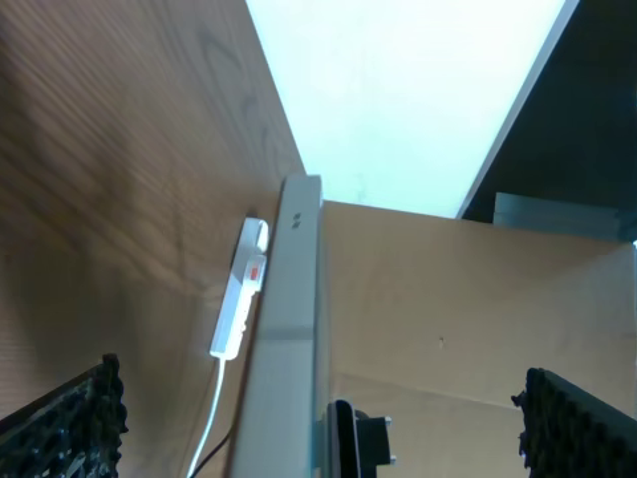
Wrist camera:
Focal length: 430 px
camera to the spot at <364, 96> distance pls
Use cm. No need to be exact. It's 65 centimetres away.
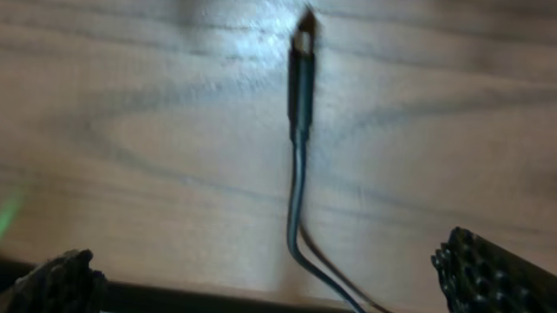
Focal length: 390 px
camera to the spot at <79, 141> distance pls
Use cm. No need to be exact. It's 16 centimetres away.
